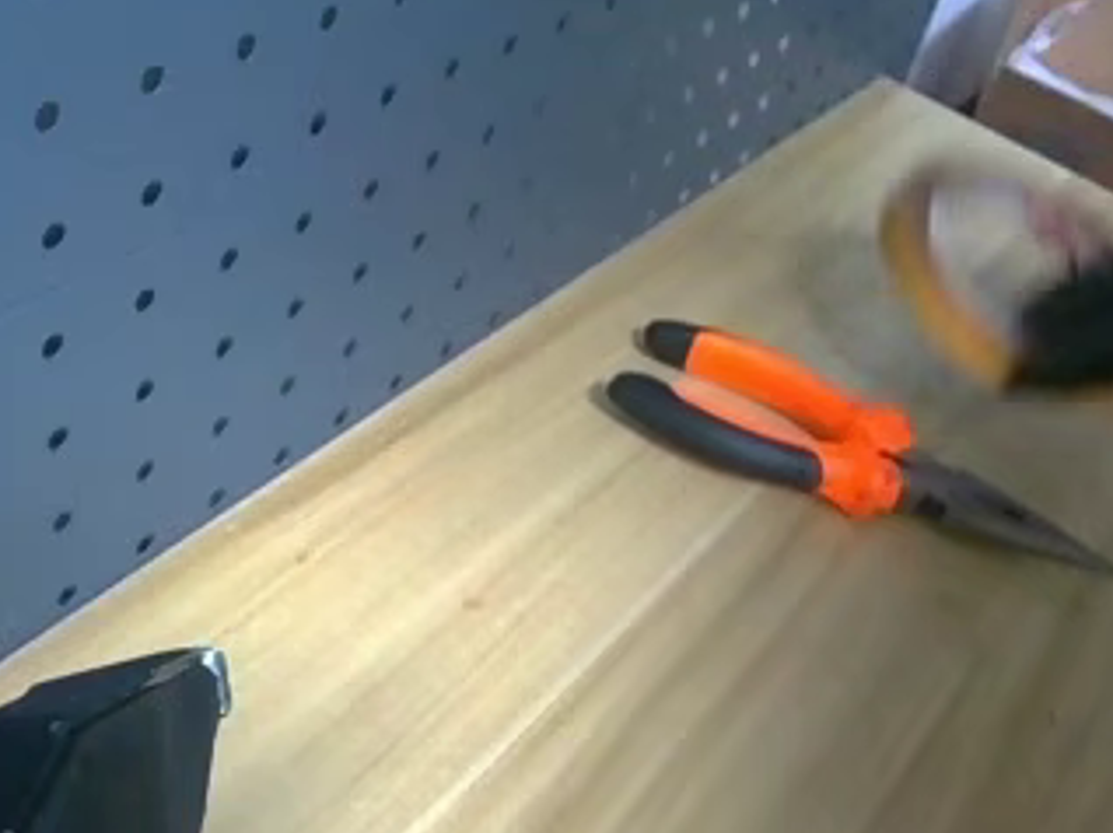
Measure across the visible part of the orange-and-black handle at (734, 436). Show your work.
Real size ≈ 9.3 cm
Endpoints: (605, 391), (902, 495)
Apparent size = sqrt((902 - 605)^2 + (495 - 391)^2) = 315 px
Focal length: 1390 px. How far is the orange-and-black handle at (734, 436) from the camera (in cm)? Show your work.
Distance from the camera = focal length * real size / apparent size = 1390 * 9.3 / 315 = 41.0 cm
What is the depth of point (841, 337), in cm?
47.3
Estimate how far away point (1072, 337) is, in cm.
39.2
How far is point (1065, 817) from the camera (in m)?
0.35
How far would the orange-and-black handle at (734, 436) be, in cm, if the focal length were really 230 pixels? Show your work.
Distance from the camera = focal length * real size / apparent size = 230 * 9.3 / 315 = 6.8 cm
